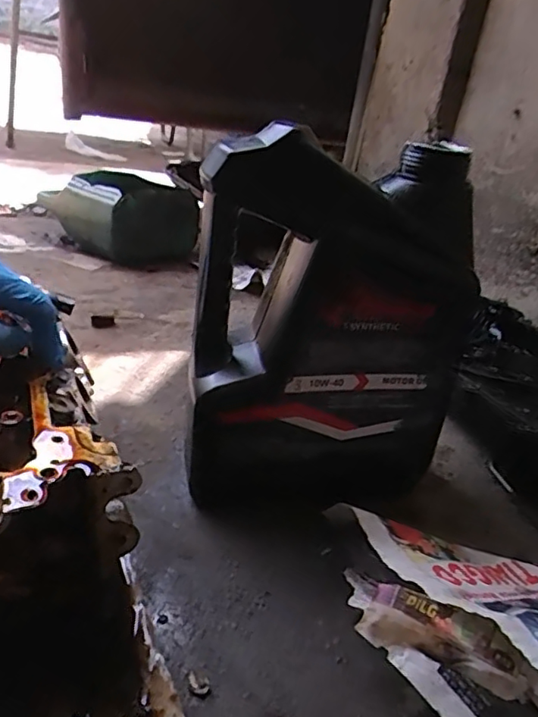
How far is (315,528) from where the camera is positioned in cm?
45.0

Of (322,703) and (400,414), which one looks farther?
(400,414)

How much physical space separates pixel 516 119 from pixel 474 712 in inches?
30.16

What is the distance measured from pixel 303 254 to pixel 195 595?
0.798 feet

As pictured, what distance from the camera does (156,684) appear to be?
31.9 centimetres

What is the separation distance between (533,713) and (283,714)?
142 mm

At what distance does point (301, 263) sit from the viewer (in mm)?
401

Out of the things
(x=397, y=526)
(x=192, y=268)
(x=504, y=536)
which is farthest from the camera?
(x=192, y=268)

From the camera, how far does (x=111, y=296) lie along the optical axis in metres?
0.822

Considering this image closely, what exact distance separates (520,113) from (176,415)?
633 mm

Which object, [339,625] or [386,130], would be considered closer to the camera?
[339,625]

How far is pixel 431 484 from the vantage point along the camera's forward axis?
1.707ft

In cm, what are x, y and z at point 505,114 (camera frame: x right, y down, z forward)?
(33.9, -35.1, 81.7)

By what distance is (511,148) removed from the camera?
0.855m

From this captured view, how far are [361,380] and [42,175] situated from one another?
1487 millimetres

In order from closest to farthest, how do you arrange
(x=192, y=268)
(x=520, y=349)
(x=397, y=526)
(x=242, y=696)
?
(x=242, y=696), (x=397, y=526), (x=520, y=349), (x=192, y=268)

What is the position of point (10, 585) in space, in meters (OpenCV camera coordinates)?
(-0.152, 0.133, 0.335)

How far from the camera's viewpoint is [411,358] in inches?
16.59

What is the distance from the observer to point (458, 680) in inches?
12.51

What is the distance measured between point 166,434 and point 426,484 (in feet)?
0.807

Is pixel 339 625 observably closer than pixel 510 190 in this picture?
Yes

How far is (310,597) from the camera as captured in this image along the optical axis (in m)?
0.393

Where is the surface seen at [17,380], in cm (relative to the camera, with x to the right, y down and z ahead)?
(-17.9, 1.6, 40.7)
